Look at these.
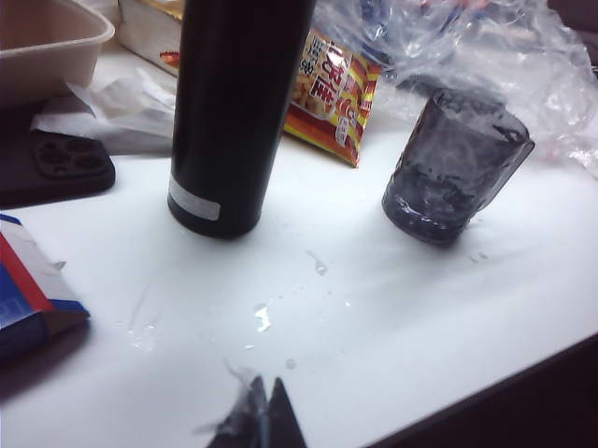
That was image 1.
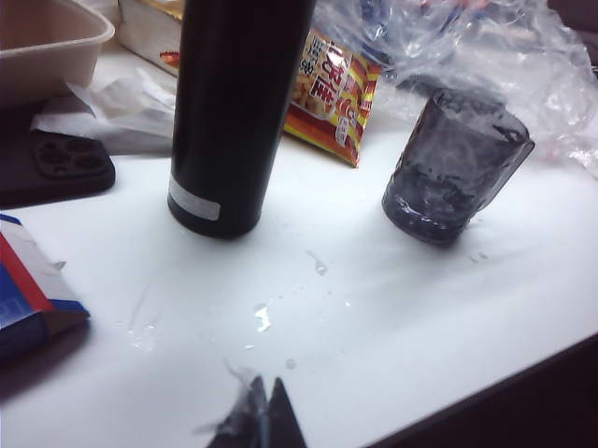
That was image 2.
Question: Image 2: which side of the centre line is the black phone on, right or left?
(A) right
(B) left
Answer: B

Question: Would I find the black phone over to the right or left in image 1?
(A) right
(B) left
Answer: B

